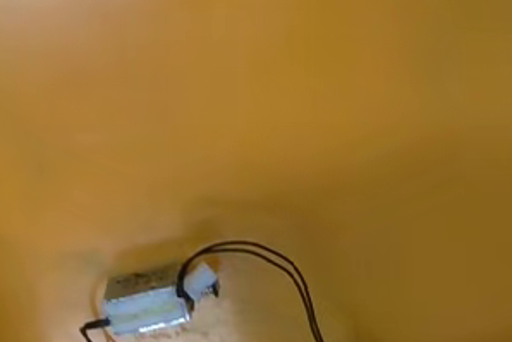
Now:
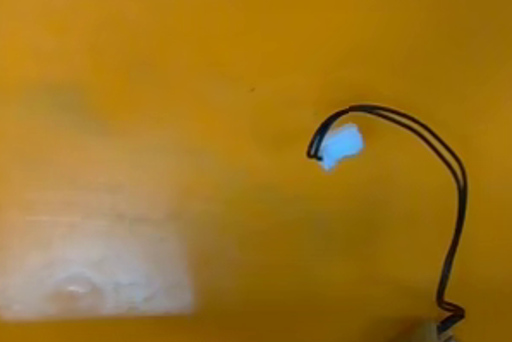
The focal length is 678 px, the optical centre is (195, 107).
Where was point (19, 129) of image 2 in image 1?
[60, 290]
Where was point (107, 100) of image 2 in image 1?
[119, 261]
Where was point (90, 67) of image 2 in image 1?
[103, 241]
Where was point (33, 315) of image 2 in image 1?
out of view
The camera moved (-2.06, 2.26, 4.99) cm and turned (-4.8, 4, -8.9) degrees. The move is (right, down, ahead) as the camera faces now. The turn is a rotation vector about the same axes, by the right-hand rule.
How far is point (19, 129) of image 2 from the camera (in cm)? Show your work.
Same point in image 1: (60, 290)
Lens distortion: small
With the camera's turn undone = (60, 290) rotated by (4.8, -4, 8.9) degrees = (-9, 207)
Shift in y = 207 − 129 = 78 px
Pixels from centre = 207 − 107 = 100 px
Depth = (focal length × move down − pixels from centre × move ahead) ÷ shift = (678 × 2.26 − 100 × 4.99) ÷ 78 = (1532.28 − 499) ÷ 78 = 1033.28 ÷ 78 = 13.2 cm
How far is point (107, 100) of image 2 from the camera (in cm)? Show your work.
Same point in image 1: (119, 261)
Lens distortion: small
With the camera's turn undone = (119, 261) rotated by (4.8, -4, 8.9) degrees = (54, 187)
Shift in y = 187 − 100 = 87 px
Pixels from centre = 187 − 107 = 80 px
Depth = (focal length × move down − pixels from centre × move ahead) ÷ shift = (678 × 2.26 − 80 × 4.99) ÷ 87 = (1532.28 − 399.2) ÷ 87 = 1133.08 ÷ 87 = 13.0 cm
